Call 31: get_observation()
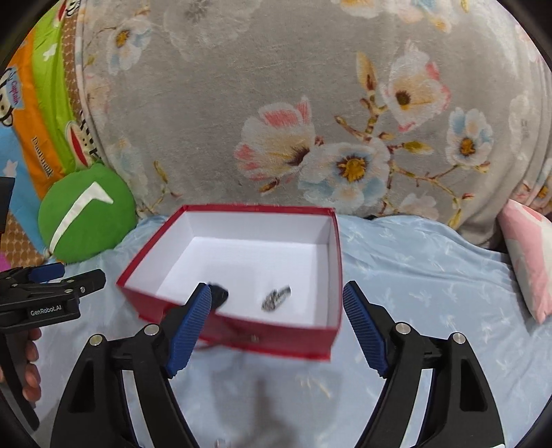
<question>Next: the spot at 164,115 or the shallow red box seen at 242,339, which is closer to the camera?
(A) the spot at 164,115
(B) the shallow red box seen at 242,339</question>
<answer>B</answer>
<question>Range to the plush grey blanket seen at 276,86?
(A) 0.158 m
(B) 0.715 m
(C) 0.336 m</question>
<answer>C</answer>
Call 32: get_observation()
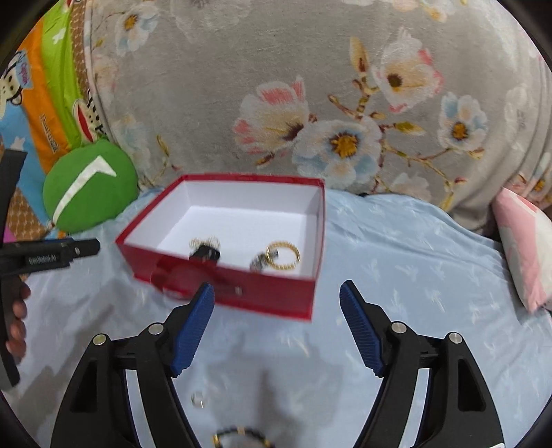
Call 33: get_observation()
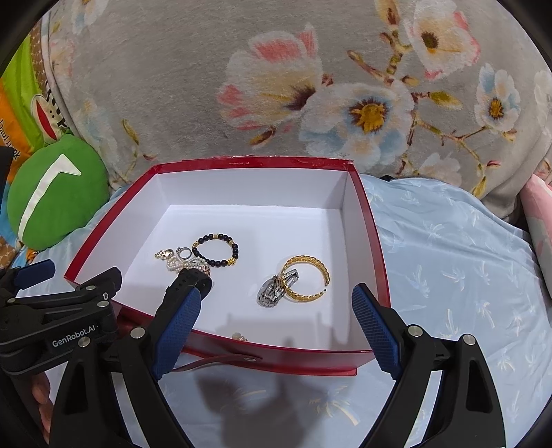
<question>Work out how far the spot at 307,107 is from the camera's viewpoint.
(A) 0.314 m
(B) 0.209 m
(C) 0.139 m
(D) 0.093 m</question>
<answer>A</answer>
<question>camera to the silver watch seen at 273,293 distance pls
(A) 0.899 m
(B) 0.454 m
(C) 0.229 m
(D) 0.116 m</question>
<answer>C</answer>
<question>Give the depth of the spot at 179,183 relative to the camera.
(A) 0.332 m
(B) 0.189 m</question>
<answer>A</answer>
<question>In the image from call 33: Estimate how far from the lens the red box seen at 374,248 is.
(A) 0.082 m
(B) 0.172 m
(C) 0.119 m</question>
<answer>B</answer>
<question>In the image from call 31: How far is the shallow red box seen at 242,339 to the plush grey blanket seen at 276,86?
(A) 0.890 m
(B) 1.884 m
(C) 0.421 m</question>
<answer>C</answer>
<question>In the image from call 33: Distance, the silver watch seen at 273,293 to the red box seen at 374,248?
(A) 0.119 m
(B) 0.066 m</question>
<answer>A</answer>
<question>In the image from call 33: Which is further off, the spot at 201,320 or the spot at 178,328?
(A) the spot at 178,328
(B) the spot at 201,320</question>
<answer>B</answer>
